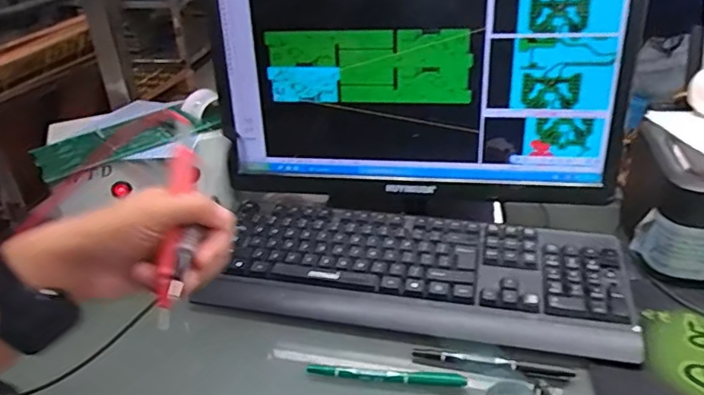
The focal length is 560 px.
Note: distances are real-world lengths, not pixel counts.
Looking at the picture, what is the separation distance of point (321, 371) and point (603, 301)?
0.891 feet

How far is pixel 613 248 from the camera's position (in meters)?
0.587

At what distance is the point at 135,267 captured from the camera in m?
0.359

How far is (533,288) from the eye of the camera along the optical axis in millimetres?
551

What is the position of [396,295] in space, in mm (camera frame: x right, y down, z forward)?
(44, 98, 561)

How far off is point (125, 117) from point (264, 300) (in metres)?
0.344

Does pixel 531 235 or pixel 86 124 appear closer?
pixel 531 235

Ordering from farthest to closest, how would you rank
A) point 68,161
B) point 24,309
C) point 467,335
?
point 68,161 → point 467,335 → point 24,309

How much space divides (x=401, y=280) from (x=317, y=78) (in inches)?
9.48

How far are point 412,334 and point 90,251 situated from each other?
308mm

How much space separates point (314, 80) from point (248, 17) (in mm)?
100

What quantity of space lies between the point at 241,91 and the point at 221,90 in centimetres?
3.1

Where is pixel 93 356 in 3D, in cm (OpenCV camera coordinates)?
(-23.4, 14.4, 50.9)

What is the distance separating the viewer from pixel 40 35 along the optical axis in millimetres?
1841

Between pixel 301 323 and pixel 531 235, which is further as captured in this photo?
pixel 531 235

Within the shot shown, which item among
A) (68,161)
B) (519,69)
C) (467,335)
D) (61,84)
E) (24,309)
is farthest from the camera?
(61,84)

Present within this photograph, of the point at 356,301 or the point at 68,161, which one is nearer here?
the point at 356,301

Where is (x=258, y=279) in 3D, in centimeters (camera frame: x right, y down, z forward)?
(-9.9, 8.7, 59.5)

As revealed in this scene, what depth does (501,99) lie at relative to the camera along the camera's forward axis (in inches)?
23.75

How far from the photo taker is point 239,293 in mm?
587

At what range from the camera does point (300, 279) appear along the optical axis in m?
0.584

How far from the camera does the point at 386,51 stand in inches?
23.61

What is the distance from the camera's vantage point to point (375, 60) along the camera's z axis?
60.4 centimetres
